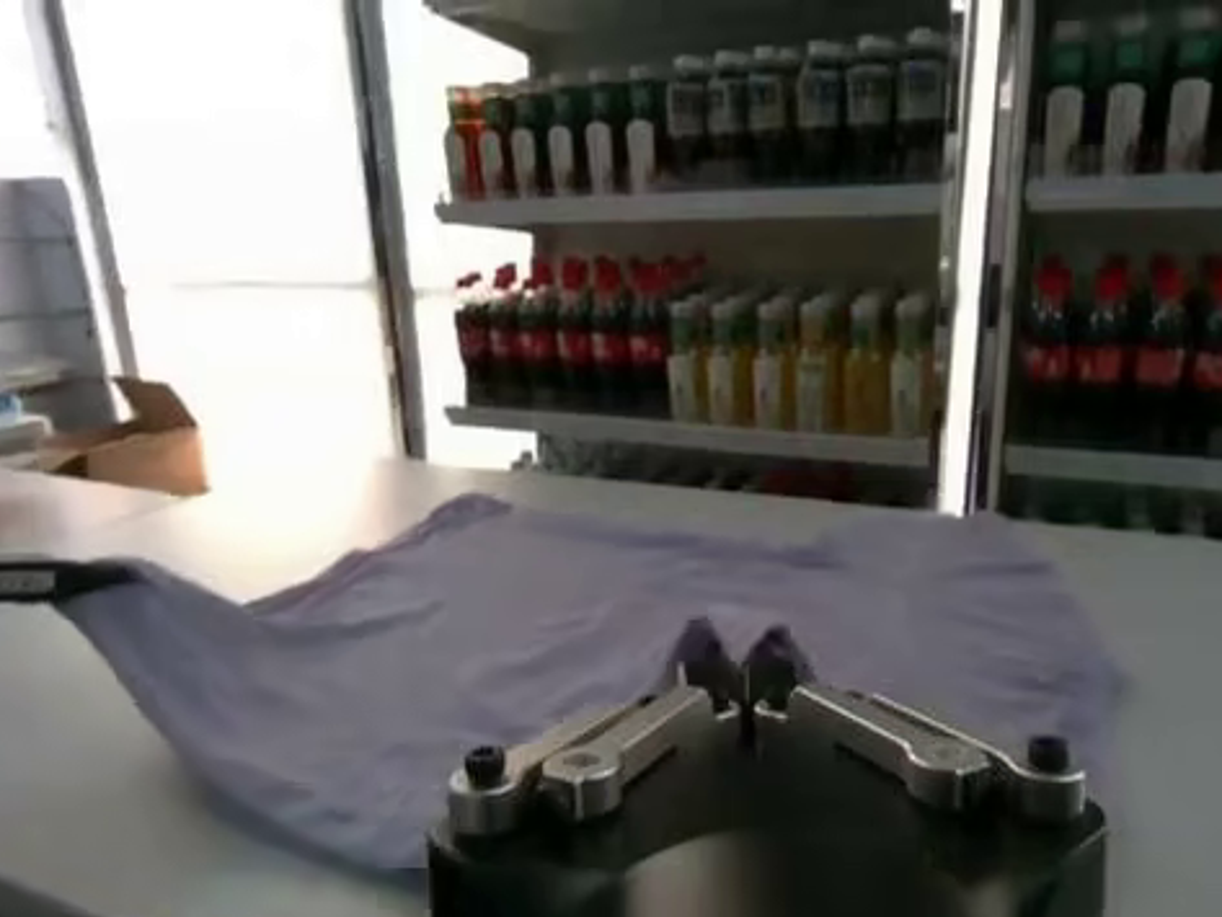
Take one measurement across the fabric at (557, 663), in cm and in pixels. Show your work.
Real size ≈ 55.5 cm
Edges: (153, 725), (1060, 587)
Apparent size = √((1060 − 153)² + (725 − 587)²) = 917 px
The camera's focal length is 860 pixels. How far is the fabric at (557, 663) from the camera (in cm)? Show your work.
Depth = focal length × real size ÷ apparent size = 860 × 55.5 ÷ 917 = 52.1 cm
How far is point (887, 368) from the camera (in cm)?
126.6
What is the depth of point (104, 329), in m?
2.883
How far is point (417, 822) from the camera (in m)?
0.385
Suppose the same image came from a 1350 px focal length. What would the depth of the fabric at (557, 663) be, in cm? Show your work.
Depth = focal length × real size ÷ apparent size = 1350 × 55.5 ÷ 917 = 81.7 cm
